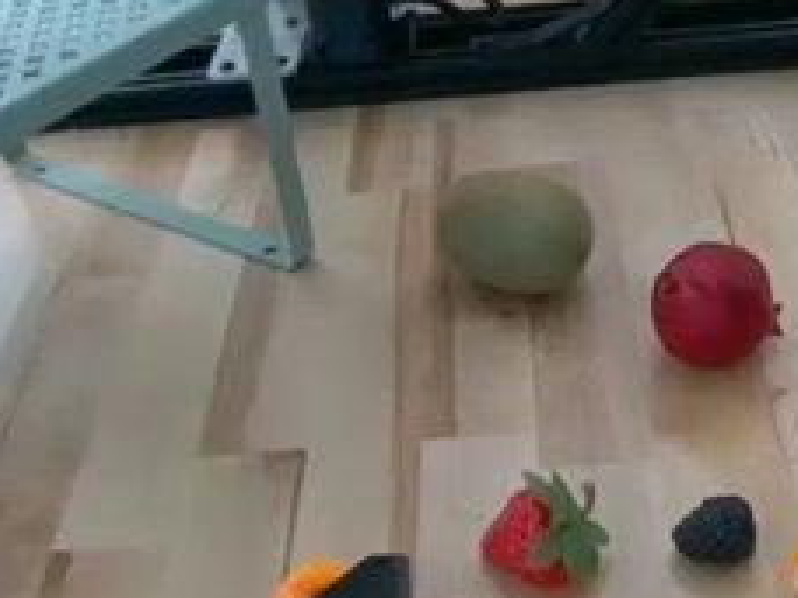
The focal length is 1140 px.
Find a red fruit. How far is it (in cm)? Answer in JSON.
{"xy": [715, 312], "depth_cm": 42.4}
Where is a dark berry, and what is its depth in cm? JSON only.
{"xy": [715, 536], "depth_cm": 36.4}
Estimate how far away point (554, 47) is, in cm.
62.6
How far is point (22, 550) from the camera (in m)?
0.402
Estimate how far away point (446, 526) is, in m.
0.396
